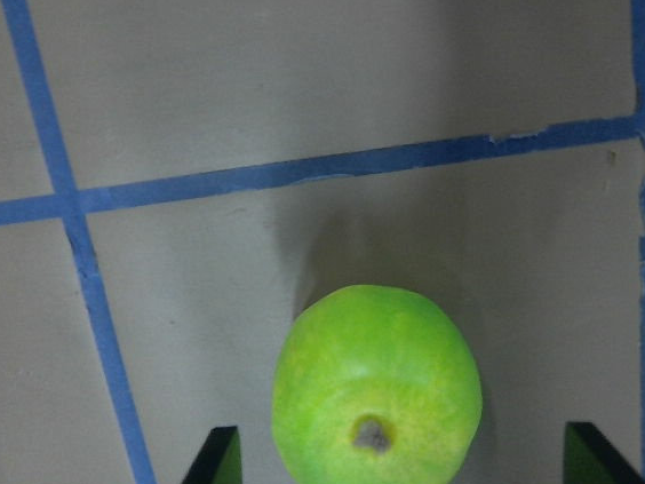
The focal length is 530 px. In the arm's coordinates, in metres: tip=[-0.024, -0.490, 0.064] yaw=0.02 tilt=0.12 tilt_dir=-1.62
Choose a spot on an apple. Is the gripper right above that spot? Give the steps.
Apple: at (375, 406)
Spot straight below the gripper: (396, 417)
Error right in the image: about -0.007 m
Error up in the image: about 0.003 m
Image right, in the arm's axes = (cos(yaw), sin(yaw)) = (cos(0.02), sin(0.02)) = (1.000, 0.020)
Image up, in the arm's axes = (-sin(yaw), cos(yaw)) = (-0.020, 1.000)
Move = error right * image right + error up * image up = -0.007 * (1.000, 0.020) + 0.003 * (-0.020, 1.000) = (-0.007, 0.003) m
Goal = tip + move = (-0.024, -0.490) + (-0.007, 0.003) = (-0.031, -0.487) m
Length of the move = sqrt((-0.007)^2 + 0.003^2) = 0.008 m
Lined up (within 0.02 m)? 0.008 < 0.02, so yes
